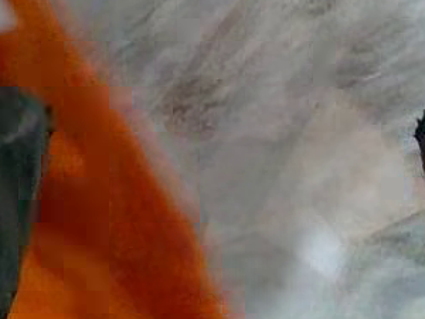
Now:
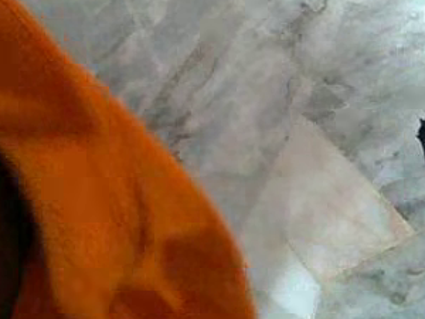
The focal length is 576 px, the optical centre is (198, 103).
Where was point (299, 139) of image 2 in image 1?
[328, 107]
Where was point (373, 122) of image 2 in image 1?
[401, 90]
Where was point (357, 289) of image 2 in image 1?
[382, 251]
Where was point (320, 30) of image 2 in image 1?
out of view
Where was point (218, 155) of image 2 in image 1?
[247, 122]
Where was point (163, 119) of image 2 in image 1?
[195, 87]
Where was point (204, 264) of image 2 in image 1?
moved
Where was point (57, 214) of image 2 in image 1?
moved
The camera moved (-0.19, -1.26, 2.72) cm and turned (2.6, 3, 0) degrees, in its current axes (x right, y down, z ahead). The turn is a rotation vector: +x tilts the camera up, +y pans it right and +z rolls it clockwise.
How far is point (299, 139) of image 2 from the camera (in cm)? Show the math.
Same point in image 1: (328, 107)
Lens distortion: small
With the camera's turn undone = (328, 107) rotated by (-2.6, -3, 0) degrees = (297, 133)
Shift in y = 133 − 139 = -6 px, too small to triangulate
Depth by eye ≈ 115.7 cm
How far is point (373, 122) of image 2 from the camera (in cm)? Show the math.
Same point in image 1: (401, 90)
Lens distortion: small
With the camera's turn undone = (401, 90) rotated by (-2.6, -3, 0) degrees = (368, 116)
Shift in y = 116 − 122 = -6 px, too small to triangulate
Depth by eye ≈ 118.3 cm
